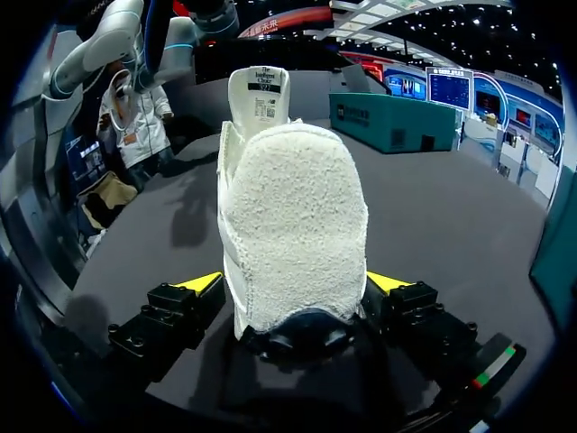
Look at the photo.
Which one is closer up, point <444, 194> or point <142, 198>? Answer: Point <444, 194>
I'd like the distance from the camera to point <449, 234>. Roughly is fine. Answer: 17 cm
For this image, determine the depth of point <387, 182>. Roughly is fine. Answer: 28 cm
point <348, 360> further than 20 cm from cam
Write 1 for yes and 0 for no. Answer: 0
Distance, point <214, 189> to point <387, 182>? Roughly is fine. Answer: 30 cm
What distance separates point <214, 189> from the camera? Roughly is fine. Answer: 32 cm
